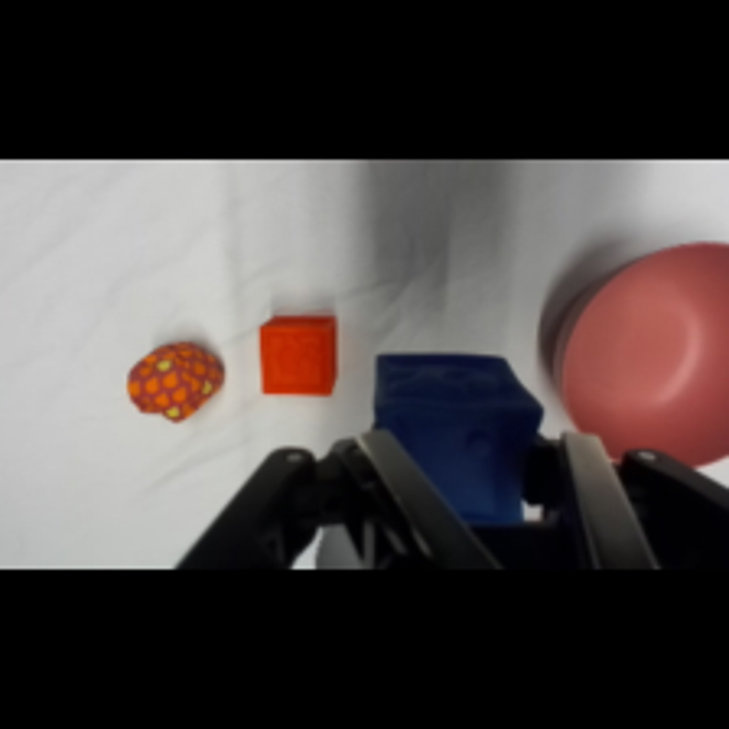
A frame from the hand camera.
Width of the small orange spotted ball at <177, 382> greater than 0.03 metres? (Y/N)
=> Y
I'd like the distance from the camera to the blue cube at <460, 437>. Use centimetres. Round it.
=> 13
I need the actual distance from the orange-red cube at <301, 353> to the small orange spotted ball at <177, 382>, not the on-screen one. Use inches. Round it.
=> 4
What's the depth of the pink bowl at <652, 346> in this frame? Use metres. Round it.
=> 0.35
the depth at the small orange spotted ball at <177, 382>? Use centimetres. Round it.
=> 32
